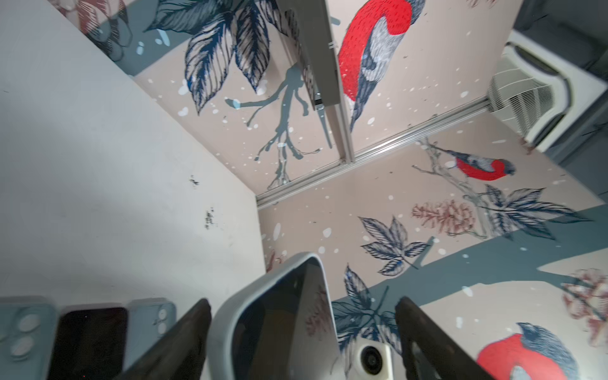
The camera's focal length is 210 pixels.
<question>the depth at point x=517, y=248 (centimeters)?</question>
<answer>Depth: 56 centimeters.</answer>
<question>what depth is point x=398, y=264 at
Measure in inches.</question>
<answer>Roughly 25 inches.</answer>
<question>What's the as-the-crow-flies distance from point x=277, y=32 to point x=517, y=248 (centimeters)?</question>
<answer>roughly 79 centimeters</answer>
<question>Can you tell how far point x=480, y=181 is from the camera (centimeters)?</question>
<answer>67 centimeters from the camera.</answer>
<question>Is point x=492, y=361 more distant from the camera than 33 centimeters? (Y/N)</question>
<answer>Y</answer>
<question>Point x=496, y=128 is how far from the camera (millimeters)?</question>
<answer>Roughly 731 millimeters.</answer>
